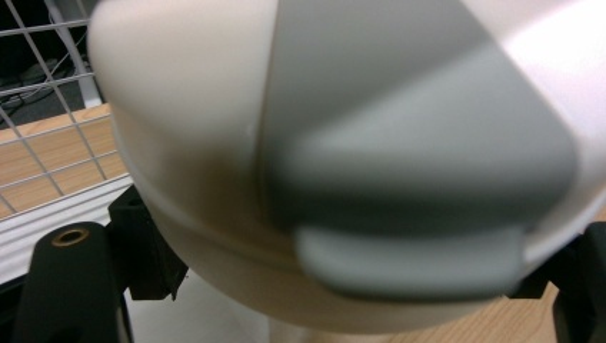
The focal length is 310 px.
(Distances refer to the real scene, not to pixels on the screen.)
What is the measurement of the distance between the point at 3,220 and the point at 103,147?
8.3 centimetres

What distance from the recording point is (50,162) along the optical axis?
0.230 meters

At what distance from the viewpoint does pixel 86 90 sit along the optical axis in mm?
1413

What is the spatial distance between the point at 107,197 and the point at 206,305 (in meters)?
0.100

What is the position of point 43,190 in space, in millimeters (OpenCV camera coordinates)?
(-174, 13, 206)

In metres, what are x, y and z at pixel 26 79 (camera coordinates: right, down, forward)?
(-1.371, -0.458, 1.525)

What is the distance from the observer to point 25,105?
4.776 ft

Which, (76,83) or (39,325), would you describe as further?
(76,83)

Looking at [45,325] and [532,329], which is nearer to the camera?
[45,325]

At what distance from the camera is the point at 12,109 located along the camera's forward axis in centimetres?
142.2

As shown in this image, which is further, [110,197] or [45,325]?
[110,197]

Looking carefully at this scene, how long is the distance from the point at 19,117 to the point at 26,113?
0.034 m

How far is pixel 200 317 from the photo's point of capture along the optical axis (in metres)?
0.144

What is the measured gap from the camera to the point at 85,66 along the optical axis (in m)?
1.485

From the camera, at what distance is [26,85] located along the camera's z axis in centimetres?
149.3

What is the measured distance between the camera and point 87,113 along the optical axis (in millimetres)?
278

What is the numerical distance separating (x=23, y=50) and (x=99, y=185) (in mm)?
1983

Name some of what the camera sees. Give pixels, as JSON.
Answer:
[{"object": "smooth matte shell", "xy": [193, 129]}]
